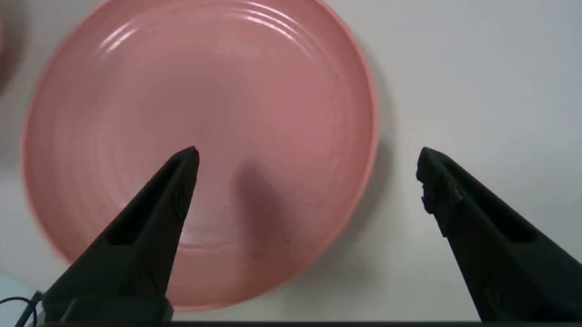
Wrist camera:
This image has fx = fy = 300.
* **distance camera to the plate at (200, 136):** 0.159 m
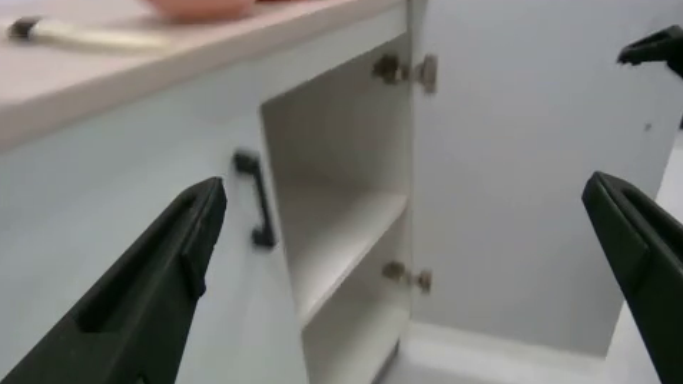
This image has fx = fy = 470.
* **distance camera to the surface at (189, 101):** 0.378 m
